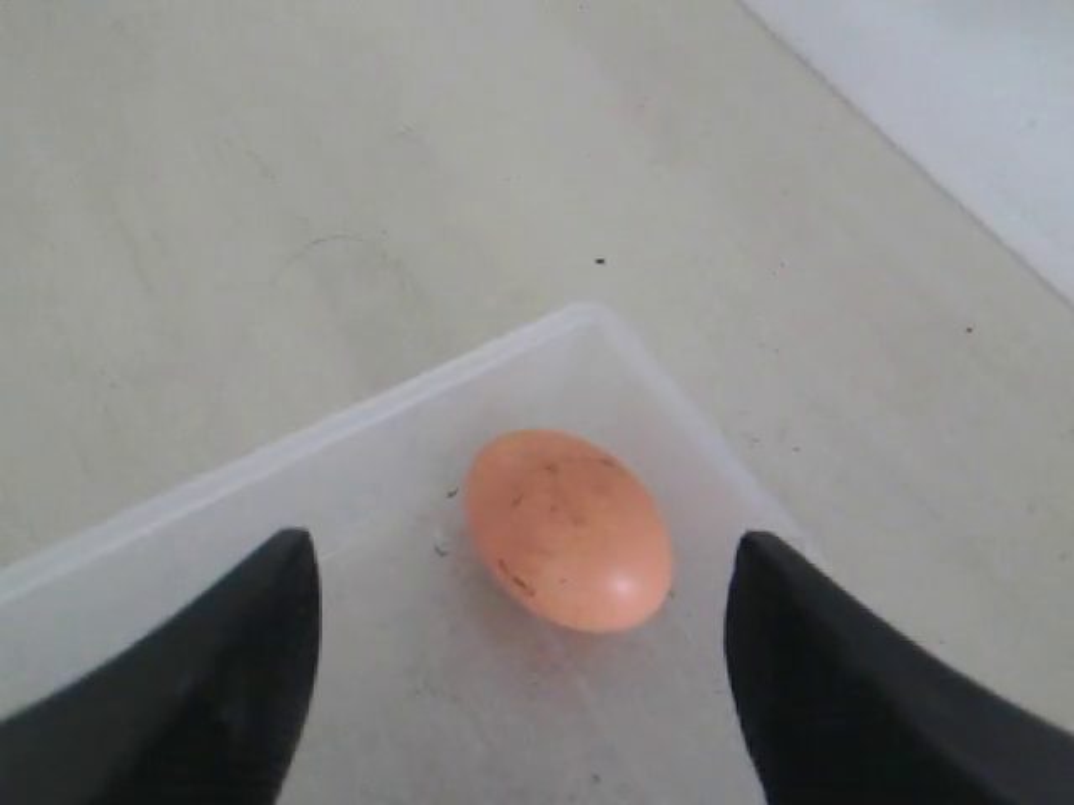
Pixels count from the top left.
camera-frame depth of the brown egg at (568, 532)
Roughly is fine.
Depth: 19 cm.
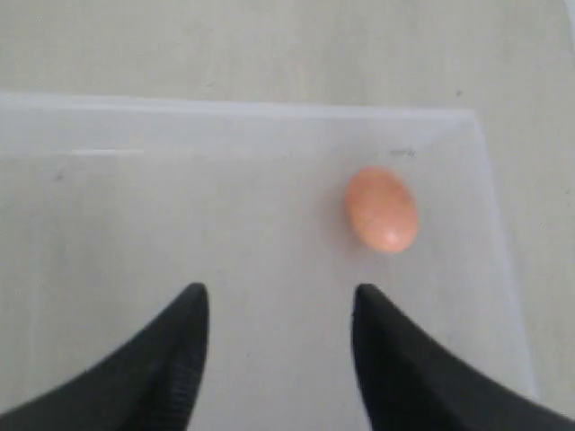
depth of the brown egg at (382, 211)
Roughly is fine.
Depth: 28 cm.
